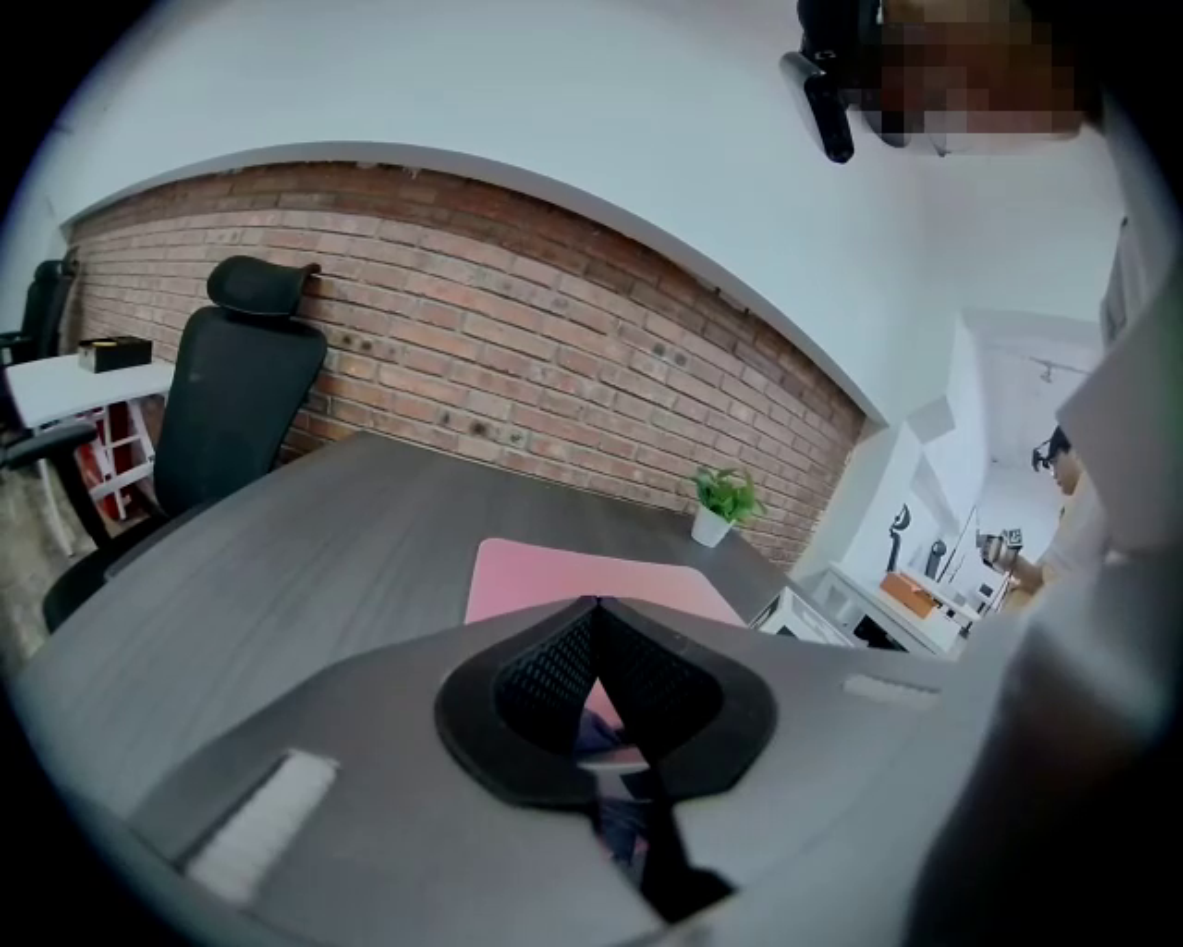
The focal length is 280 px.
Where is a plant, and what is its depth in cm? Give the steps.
Pixel: (725, 494)
Opposite edges: (717, 470), (738, 520)
Size in the image = sqrt((738 - 717)**2 + (520 - 470)**2) = 54 px
Real size ~ 14.6 cm
Distance = focal length * real size / size in the image = 280 * 14.6 / 54 = 75.7 cm
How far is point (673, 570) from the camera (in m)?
0.53
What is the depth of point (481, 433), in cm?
69.1
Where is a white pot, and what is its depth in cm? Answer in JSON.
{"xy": [708, 531], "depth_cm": 71.1}
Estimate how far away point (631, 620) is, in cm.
8.8
